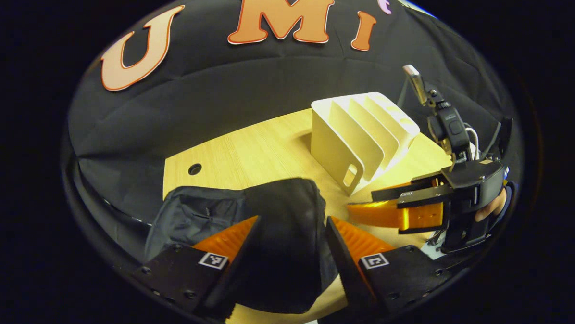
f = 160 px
(1) Distance of the spot at pixel <227, 53> from the lens? I need it in millimetres. Format: JSON
Solution: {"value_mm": 332}
(2) Is distance camera to the spot at pixel <213, 149> smaller than 1100 millimeters? Format: JSON
Solution: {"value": true}
(3) distance from camera to the spot at pixel <186, 158>? I need it in millimetres. Format: JSON
Solution: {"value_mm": 546}
(4) Tell me if the spot at pixel <389, 116> is farther away than the spot at pixel <273, 110>. Format: JSON
Solution: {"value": false}
(5) What depth would a depth sensor at the camera report for the spot at pixel <192, 78>? I need it in millimetres. Format: JSON
Solution: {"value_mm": 348}
